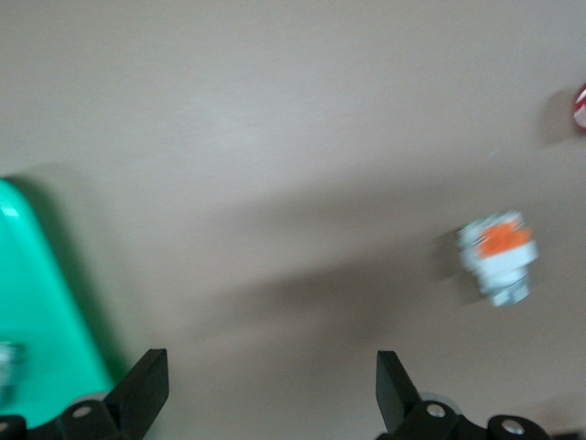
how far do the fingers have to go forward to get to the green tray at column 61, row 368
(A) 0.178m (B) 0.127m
B
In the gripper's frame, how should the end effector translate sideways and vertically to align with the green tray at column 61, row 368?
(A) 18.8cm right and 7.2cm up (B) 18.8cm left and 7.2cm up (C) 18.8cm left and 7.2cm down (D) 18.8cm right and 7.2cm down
C
